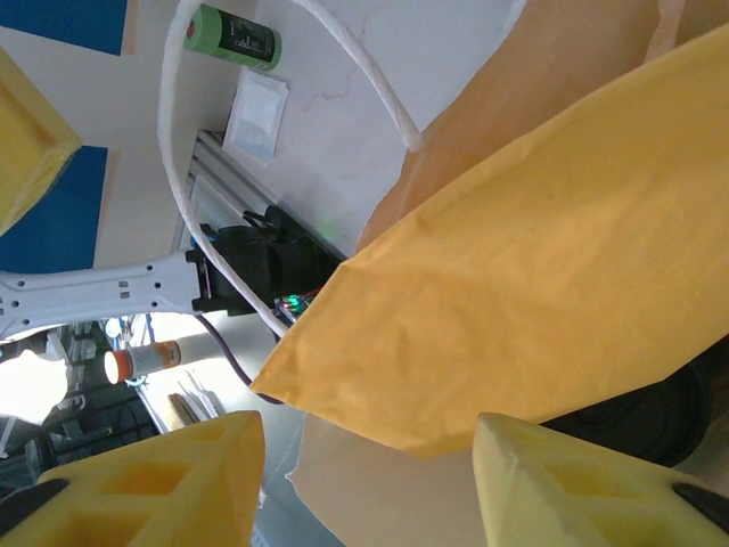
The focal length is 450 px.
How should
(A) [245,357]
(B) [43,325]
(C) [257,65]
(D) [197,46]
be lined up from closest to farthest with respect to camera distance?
(B) [43,325] → (D) [197,46] → (C) [257,65] → (A) [245,357]

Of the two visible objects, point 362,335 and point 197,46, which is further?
point 197,46

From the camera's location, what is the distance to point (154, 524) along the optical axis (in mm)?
55

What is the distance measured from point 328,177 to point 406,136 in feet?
1.333

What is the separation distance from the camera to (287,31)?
0.536 m

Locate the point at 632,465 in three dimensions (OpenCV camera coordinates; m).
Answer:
(0.042, 0.030, 0.069)

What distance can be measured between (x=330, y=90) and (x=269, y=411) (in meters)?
0.432

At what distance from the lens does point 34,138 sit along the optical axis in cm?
9.7

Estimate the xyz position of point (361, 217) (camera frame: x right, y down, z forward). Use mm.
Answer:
(-1, -61, 485)

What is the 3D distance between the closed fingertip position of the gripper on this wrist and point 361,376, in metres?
0.061

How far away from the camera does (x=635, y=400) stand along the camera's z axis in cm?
21.2

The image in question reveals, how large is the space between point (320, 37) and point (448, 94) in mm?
190

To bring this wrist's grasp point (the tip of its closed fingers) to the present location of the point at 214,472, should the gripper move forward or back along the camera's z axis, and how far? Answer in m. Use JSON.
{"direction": "back", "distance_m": 0.027}

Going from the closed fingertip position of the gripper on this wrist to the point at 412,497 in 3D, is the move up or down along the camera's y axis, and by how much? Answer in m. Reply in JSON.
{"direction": "down", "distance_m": 0.058}

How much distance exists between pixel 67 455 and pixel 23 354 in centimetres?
254.0

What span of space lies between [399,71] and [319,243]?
20.6cm

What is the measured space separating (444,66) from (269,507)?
2.033 ft

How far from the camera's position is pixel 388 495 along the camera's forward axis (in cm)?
18.0

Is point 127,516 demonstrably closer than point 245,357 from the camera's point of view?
Yes

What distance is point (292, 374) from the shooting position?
147 millimetres

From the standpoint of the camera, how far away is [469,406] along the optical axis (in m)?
0.166

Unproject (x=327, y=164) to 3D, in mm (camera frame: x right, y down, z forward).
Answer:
(-40, -125, 513)

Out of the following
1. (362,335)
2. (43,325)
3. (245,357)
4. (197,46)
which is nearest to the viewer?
(362,335)

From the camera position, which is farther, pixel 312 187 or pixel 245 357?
pixel 245 357

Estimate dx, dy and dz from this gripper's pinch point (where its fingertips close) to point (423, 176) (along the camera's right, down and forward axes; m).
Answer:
(0.015, -0.061, 0.030)

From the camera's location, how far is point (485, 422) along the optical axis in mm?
86

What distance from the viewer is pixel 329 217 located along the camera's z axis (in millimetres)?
517
